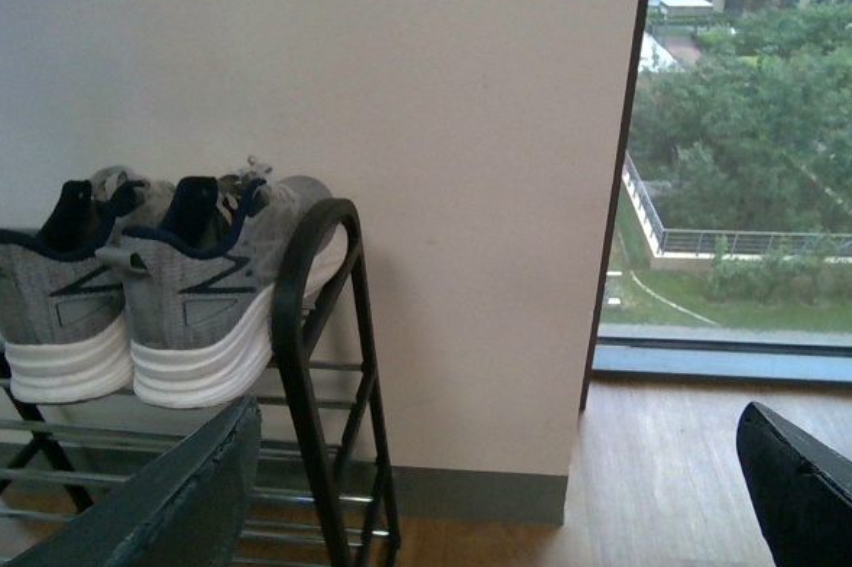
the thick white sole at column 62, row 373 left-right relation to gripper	Left.
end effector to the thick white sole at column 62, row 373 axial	21 cm.
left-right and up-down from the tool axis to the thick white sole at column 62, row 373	Left by 26 cm / down by 16 cm.
